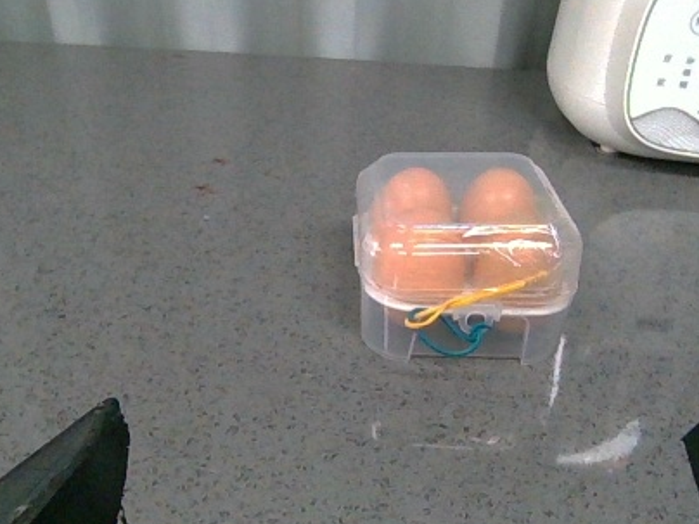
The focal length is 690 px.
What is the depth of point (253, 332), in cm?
33.5
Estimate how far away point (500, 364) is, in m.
0.324
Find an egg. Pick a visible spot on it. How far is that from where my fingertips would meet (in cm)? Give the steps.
Where the fingertips would meet: pixel (407, 425), depth ≈ 10.2 cm
Egg: pixel (499, 196), depth ≈ 34.3 cm
Forward = object depth - fingertip depth = 34.3 - 10.2 = 24.1 cm
Right of the fingertips ≈ 6.7 cm
Down from the fingertips ≈ -6.3 cm
Distance = √(forward² + right² + down²) = √(24.1² + 6.7² + (-6.3)²) = 25.8 cm
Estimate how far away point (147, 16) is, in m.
0.741
